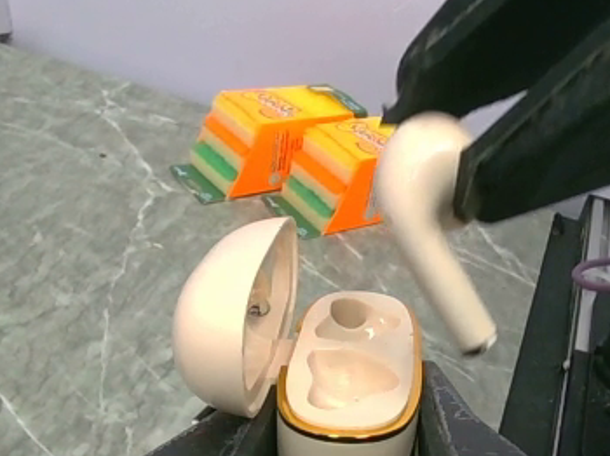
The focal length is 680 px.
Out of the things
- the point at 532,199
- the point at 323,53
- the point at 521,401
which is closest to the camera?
the point at 532,199

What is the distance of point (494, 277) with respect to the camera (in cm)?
54.3

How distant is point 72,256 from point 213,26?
1.201ft

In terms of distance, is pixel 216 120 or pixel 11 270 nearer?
pixel 11 270

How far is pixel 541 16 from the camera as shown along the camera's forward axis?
82 millimetres

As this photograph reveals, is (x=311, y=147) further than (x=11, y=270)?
Yes

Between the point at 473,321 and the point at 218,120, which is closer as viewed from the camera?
the point at 473,321

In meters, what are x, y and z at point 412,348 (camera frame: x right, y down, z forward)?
(0.019, 0.022, 0.121)

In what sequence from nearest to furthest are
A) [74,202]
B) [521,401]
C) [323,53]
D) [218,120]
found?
1. [521,401]
2. [74,202]
3. [218,120]
4. [323,53]

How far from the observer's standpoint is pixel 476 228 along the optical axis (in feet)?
1.995

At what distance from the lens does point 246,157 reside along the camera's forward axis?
1.925 feet

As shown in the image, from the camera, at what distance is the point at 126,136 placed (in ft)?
2.236

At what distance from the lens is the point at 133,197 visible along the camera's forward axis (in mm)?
587

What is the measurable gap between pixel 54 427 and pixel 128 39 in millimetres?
564

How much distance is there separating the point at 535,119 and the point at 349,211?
495mm

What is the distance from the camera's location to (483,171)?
7.8cm

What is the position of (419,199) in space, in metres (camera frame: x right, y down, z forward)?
(0.014, -0.004, 0.085)

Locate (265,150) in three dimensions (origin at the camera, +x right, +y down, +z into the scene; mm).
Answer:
(-31, -64, 592)

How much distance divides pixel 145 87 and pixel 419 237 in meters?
0.749

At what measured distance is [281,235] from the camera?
0.406ft

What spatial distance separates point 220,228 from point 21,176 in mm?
174

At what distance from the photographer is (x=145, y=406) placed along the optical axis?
390 millimetres

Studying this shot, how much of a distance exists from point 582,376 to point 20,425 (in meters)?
0.349
